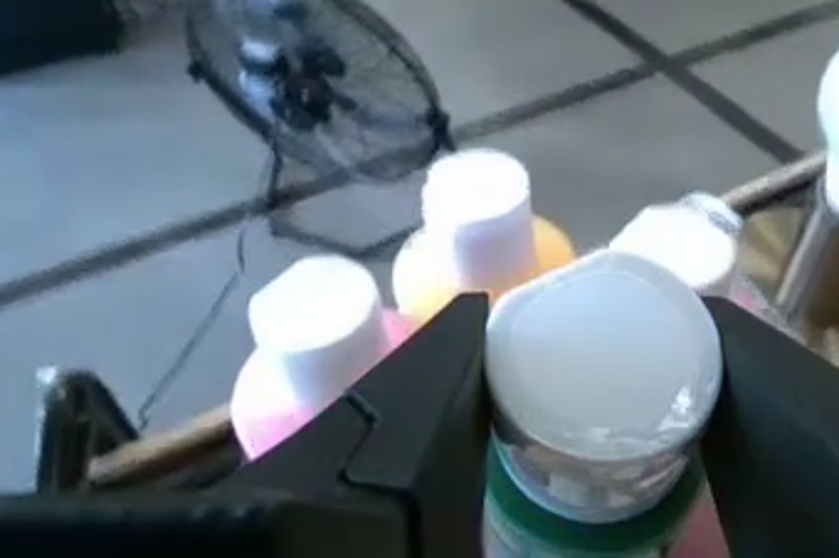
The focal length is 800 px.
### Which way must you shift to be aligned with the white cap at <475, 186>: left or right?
left

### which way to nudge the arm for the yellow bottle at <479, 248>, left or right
left

